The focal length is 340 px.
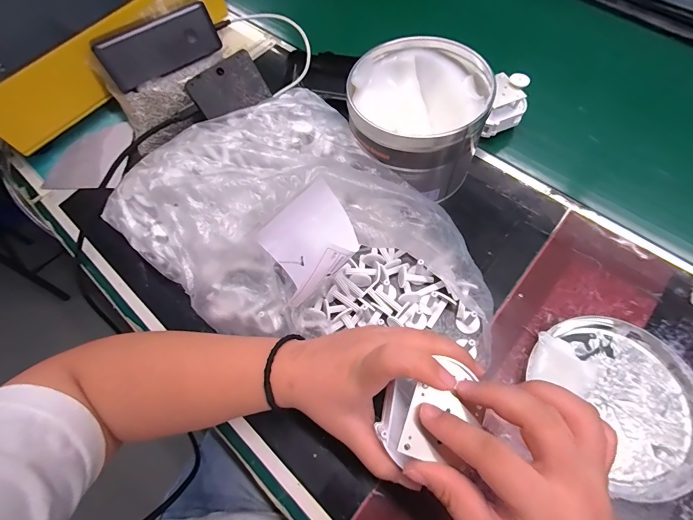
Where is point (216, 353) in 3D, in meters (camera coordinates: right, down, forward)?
(-0.104, 0.075, 0.274)

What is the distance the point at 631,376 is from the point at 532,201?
179 millimetres

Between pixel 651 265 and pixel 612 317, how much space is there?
0.073 metres

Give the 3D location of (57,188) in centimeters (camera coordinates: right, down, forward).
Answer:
(-35.1, -8.7, 41.6)

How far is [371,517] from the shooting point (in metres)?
0.253

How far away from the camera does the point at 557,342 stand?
0.278 metres

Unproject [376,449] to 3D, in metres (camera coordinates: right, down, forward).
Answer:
(0.019, 0.119, 0.214)

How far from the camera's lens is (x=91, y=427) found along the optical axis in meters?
0.235

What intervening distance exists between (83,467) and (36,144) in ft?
1.267

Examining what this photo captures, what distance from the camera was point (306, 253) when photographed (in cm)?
29.9

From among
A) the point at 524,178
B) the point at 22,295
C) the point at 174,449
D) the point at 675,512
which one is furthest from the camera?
the point at 22,295

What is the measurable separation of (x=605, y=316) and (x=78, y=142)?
24.26 inches

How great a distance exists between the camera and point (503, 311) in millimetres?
310

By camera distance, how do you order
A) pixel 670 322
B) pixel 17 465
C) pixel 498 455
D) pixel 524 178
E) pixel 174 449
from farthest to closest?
pixel 174 449 → pixel 524 178 → pixel 670 322 → pixel 17 465 → pixel 498 455

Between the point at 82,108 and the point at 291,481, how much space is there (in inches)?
19.09

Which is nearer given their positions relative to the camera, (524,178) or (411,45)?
(411,45)

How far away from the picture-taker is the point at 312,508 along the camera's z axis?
0.261 meters

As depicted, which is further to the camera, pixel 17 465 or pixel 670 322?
pixel 670 322

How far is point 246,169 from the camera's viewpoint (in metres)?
0.314

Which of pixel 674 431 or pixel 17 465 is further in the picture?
pixel 674 431

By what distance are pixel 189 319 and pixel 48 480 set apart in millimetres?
153

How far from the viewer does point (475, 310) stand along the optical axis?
10.98 inches

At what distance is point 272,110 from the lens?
1.154 ft
